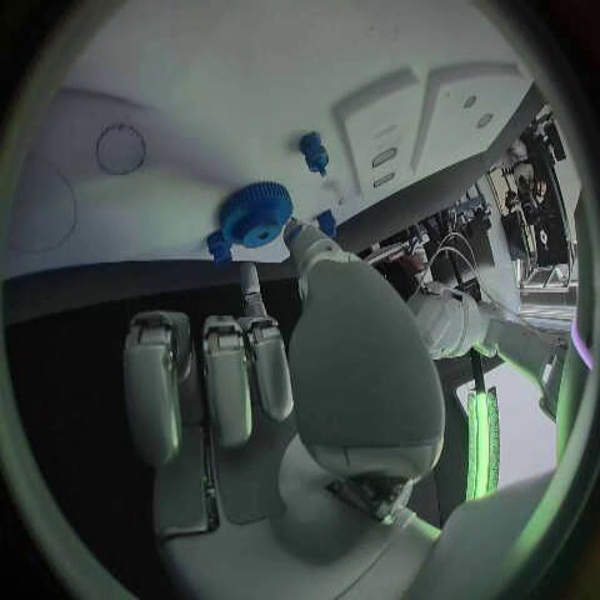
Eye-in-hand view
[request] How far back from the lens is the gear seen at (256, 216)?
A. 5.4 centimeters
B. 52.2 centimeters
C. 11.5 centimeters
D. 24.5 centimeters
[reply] C
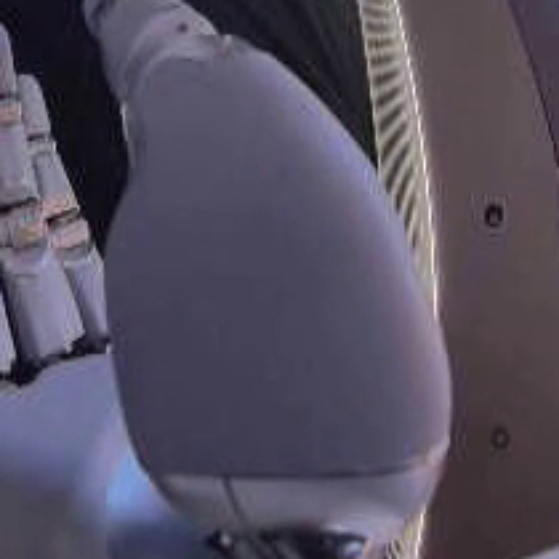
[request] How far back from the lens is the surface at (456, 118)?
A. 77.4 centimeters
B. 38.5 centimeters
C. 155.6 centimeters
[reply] C
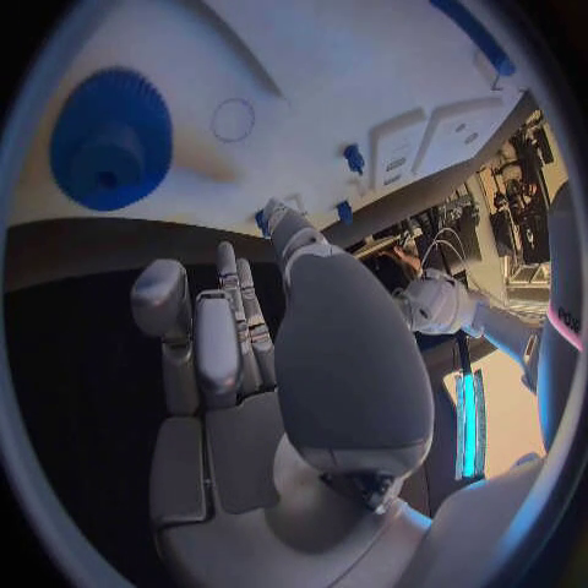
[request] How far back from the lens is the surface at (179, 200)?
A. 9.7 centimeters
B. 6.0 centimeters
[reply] A
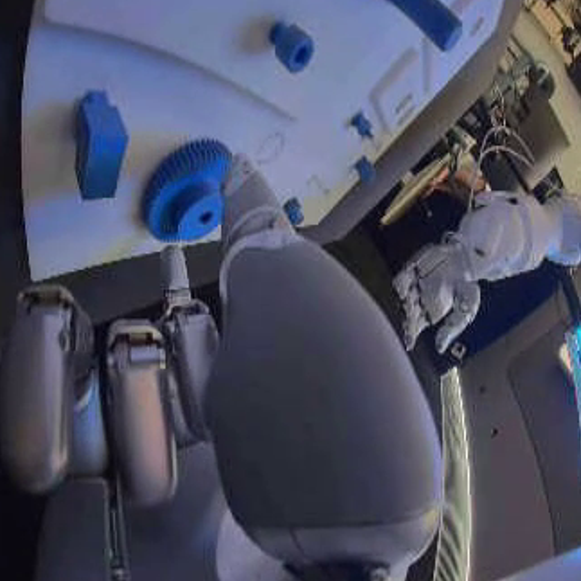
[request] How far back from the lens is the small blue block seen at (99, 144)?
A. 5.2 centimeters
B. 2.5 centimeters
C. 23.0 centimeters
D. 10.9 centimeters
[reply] A
